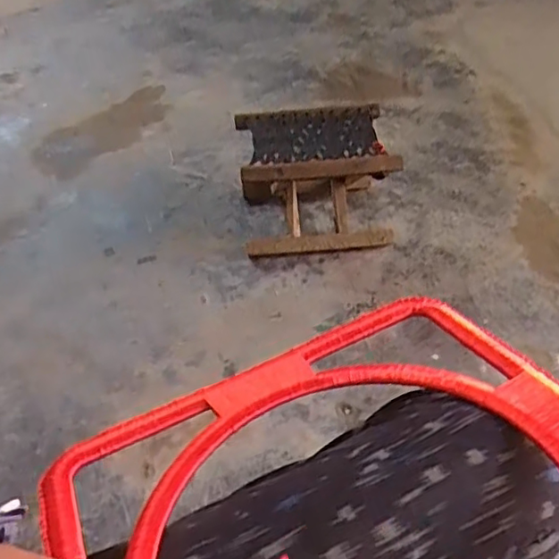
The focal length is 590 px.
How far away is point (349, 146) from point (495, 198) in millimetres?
375

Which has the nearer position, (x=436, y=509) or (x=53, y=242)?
(x=436, y=509)

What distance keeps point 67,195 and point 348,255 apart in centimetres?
67.3

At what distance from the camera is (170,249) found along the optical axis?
1.144 m

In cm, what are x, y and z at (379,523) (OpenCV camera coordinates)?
(5.7, 13.9, 33.9)

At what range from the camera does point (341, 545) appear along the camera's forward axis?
0.332 m

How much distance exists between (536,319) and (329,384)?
686mm

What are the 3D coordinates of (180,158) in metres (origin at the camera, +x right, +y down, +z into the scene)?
(-0.226, -0.277, 1.360)

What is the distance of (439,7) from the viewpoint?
1.888 metres

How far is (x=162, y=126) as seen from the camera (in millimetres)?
1525

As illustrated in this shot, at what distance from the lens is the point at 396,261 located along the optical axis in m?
1.084

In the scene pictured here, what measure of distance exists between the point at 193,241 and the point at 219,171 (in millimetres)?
269

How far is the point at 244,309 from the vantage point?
1.028 metres

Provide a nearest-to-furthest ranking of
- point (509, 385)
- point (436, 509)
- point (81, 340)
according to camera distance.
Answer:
point (436, 509) → point (509, 385) → point (81, 340)

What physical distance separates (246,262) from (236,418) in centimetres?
70.4

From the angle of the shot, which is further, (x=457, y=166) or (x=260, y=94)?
(x=260, y=94)

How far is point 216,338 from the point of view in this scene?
978 mm

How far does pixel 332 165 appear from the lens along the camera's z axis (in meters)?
1.008

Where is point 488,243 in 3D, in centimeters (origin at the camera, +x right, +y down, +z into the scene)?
(39.8, -6.9, 112.7)

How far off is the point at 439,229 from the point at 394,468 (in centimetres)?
87.3

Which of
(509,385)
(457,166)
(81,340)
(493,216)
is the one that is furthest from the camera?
(457,166)

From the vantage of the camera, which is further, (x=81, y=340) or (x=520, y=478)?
(x=81, y=340)

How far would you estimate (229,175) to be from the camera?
1331 millimetres
